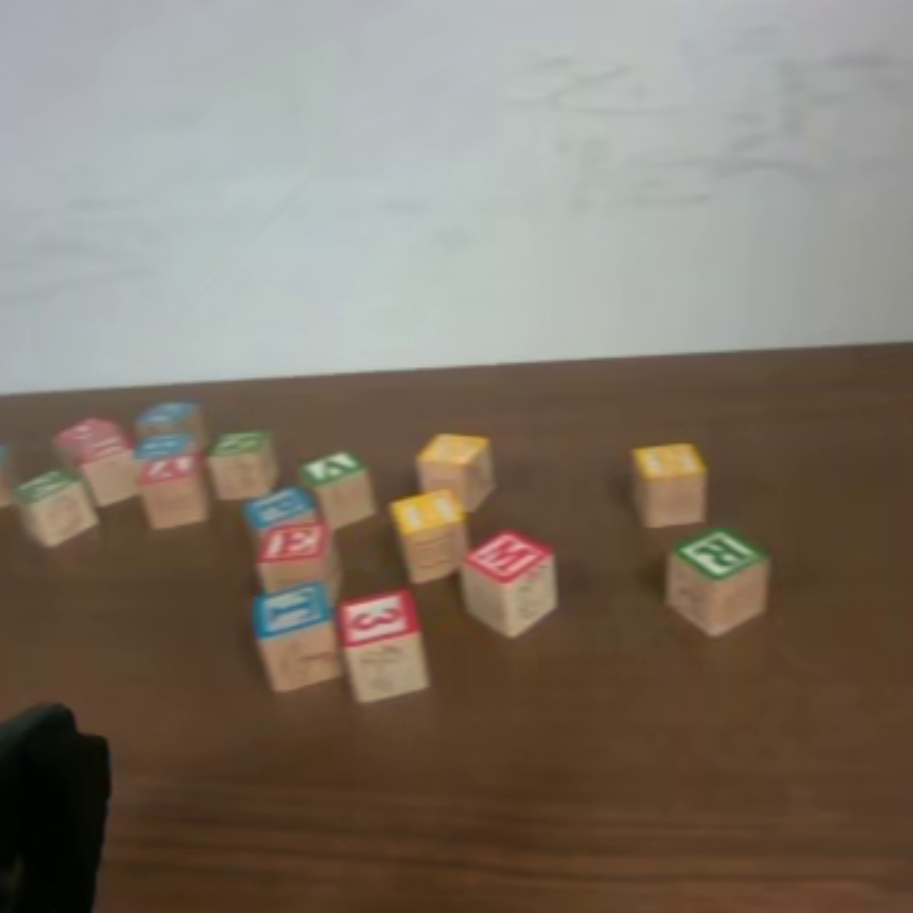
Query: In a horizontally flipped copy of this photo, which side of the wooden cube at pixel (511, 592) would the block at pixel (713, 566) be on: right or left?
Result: Left.
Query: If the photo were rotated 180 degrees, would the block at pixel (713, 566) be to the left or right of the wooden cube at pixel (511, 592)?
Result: Left.
